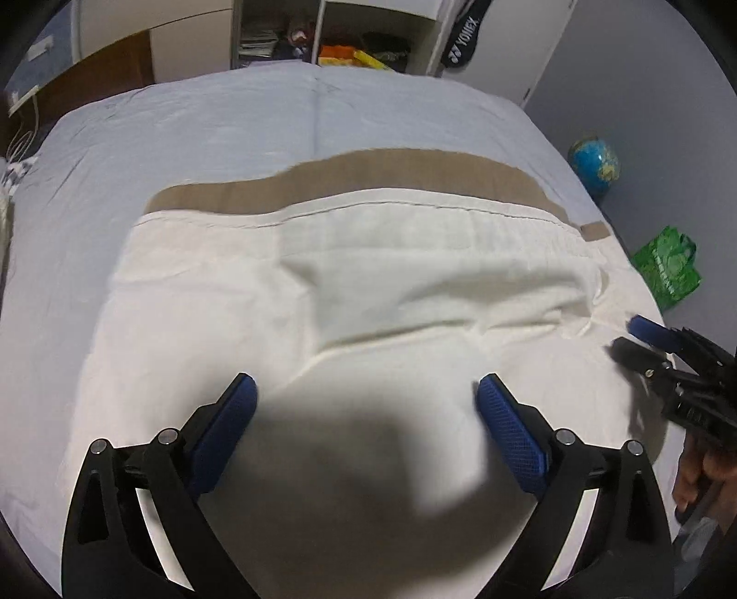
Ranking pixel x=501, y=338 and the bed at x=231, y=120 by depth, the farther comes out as the bed at x=231, y=120.
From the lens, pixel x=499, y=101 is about 0.631m away.
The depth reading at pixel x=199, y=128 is 0.351m.
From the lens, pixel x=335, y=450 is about 0.098m away.
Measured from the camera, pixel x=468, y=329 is 0.140m away.
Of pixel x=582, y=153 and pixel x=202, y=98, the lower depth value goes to pixel x=202, y=98.
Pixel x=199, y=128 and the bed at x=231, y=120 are 0.057m apart.
